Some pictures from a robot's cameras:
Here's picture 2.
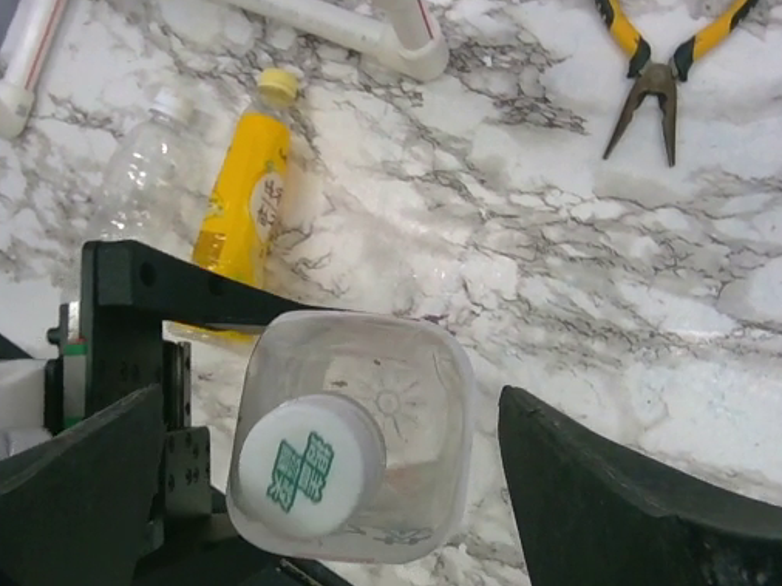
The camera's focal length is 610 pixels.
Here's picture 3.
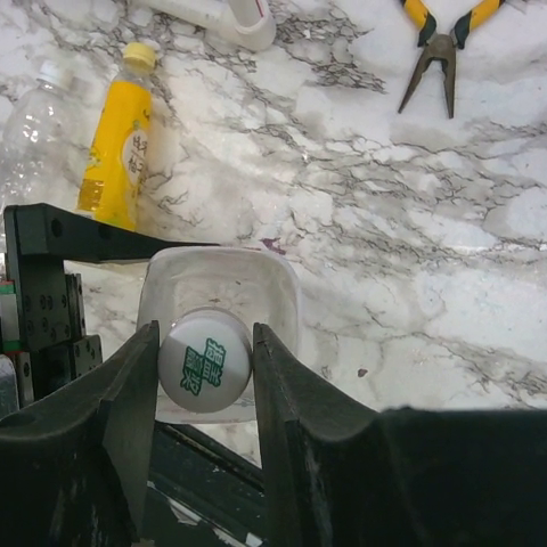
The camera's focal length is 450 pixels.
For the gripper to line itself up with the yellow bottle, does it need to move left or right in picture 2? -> left
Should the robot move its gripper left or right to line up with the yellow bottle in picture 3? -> left
